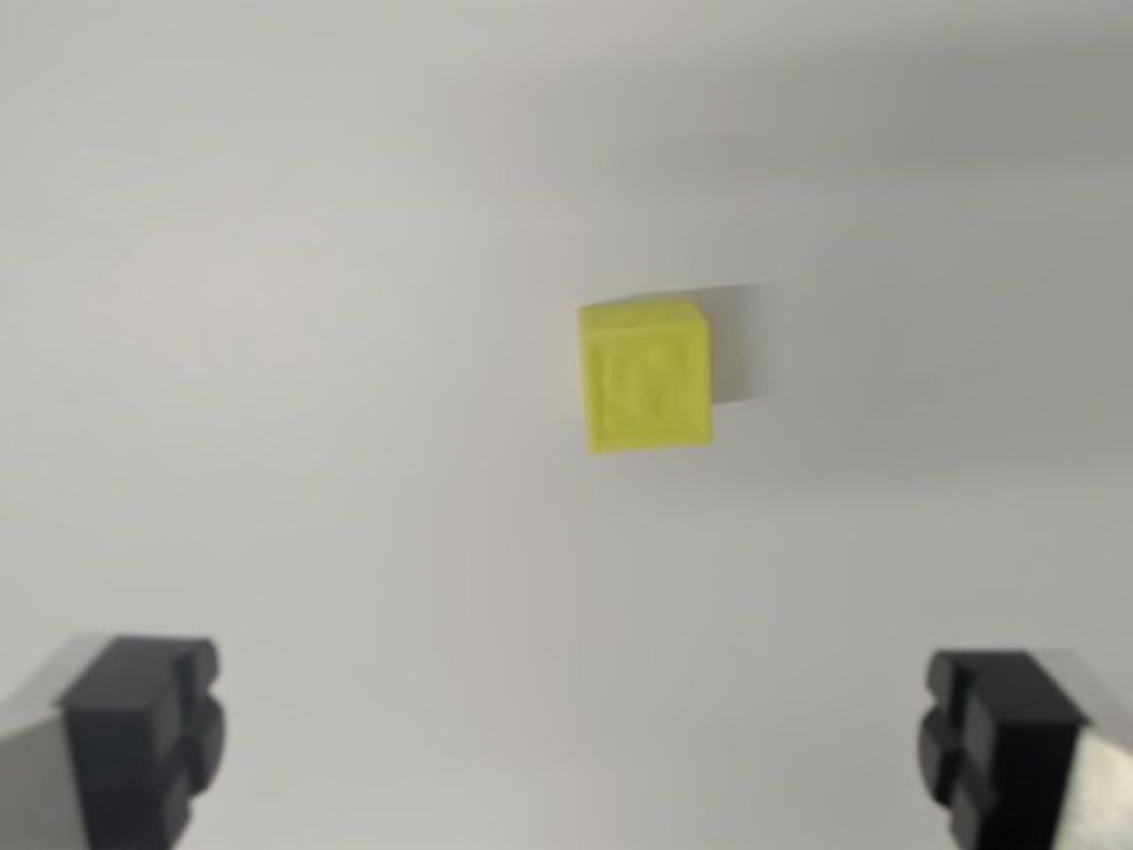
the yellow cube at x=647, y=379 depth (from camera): 37.9 cm.
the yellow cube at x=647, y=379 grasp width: 5.2 cm.
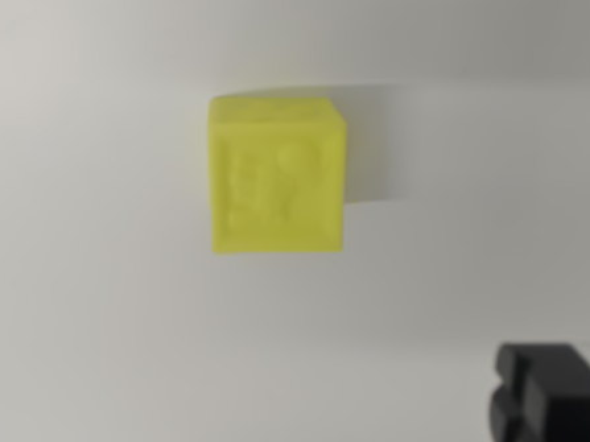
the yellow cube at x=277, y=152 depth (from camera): 25.9 cm.
